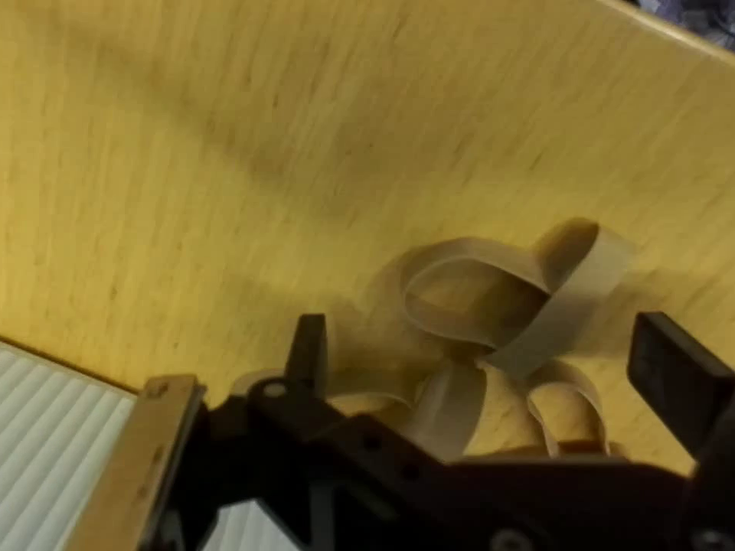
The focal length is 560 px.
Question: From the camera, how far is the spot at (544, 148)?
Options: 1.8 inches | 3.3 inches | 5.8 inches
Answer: 5.8 inches

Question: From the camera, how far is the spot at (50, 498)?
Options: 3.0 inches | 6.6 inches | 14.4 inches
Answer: 6.6 inches

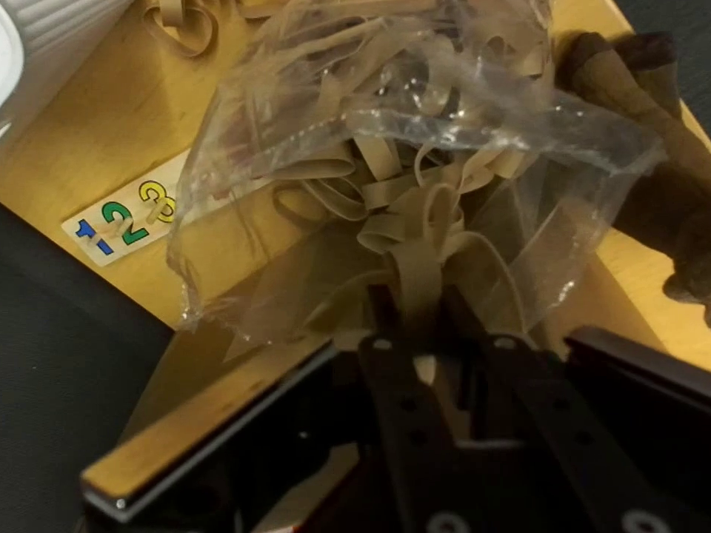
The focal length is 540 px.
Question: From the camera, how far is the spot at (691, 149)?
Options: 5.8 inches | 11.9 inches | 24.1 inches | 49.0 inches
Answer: 11.9 inches

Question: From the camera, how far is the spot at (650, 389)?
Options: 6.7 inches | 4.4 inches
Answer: 4.4 inches

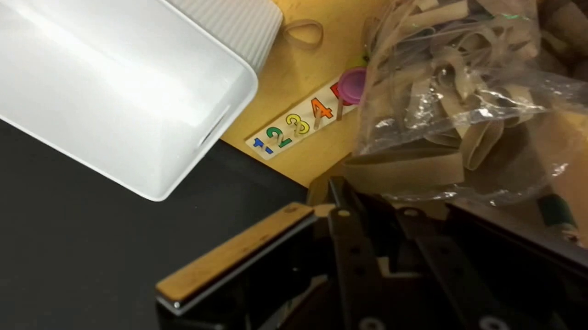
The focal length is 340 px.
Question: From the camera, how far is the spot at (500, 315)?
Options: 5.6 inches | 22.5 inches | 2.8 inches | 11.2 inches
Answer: 2.8 inches

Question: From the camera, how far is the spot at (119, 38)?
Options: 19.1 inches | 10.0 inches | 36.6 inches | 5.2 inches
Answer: 19.1 inches

